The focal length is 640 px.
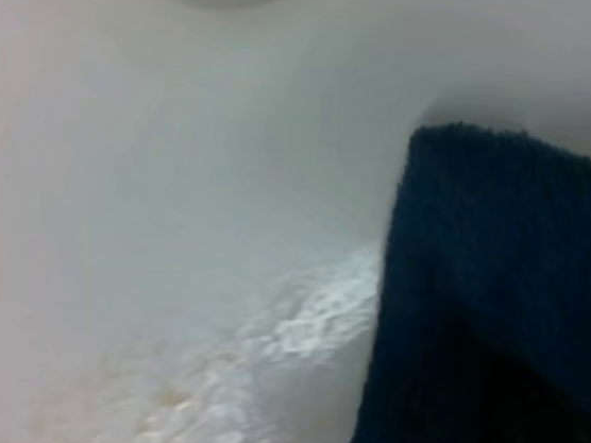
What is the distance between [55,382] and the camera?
0.14m

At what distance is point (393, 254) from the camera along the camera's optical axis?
0.13 metres

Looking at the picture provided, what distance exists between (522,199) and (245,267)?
58 millimetres

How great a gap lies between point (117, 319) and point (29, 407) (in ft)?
0.09

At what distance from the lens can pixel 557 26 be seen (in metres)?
0.13

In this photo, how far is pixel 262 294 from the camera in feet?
0.45

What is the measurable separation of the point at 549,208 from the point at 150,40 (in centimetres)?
8.8

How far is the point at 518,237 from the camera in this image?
0.410 ft

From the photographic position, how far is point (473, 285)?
0.12 metres

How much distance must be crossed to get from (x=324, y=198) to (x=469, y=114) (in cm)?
3.5

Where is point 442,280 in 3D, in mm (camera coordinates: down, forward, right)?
(12, 128, 29)

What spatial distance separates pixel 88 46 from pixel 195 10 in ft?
0.08

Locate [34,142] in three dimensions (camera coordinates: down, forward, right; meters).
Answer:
(-0.017, 0.141, -0.057)

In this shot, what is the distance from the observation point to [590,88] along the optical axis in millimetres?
133

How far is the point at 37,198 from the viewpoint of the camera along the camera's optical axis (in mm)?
142

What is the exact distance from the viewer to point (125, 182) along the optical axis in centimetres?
14.0

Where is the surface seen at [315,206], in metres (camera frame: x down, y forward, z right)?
(-0.003, 0.138, 0.004)

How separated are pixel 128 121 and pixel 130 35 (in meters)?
0.02
